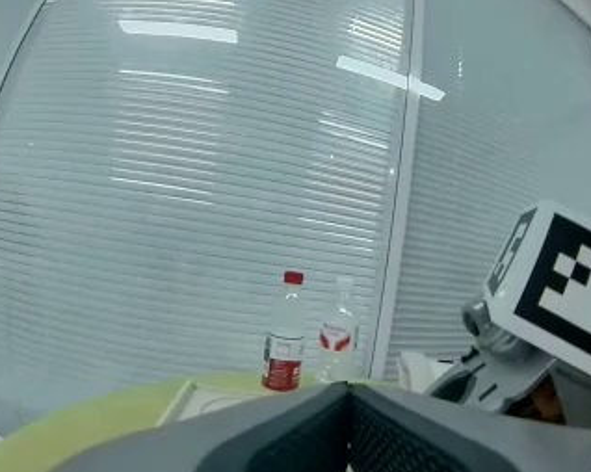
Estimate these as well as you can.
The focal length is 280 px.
pixel 417,15 distance to camera: 66.3 centimeters
pixel 385,240 camera depth: 64.3 centimeters
lens-to-pixel 123,47 distance: 58.6 centimeters
pixel 467,264 z distance from camera: 66.3 centimeters
pixel 409,303 depth value: 64.3 centimeters
distance from camera to pixel 125,277: 57.9 centimeters
